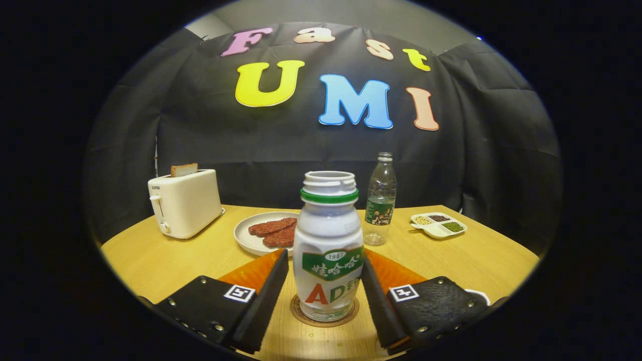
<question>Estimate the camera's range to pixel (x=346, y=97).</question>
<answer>Approx. 0.552 m</answer>
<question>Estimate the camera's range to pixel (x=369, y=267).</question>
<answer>Approx. 0.103 m</answer>
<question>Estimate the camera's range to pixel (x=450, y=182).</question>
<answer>Approx. 0.665 m</answer>
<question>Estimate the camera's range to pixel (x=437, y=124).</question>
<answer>Approx. 0.602 m</answer>
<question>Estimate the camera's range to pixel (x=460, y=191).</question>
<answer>Approx. 0.682 m</answer>
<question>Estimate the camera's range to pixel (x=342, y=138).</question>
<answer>Approx. 0.584 m</answer>
